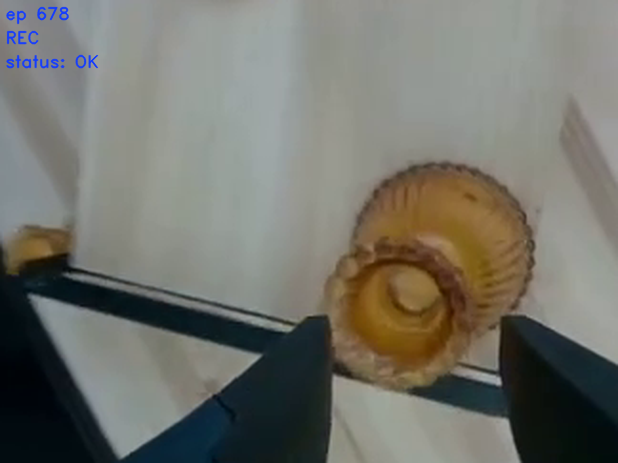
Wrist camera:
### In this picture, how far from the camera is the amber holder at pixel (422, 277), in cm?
15.7

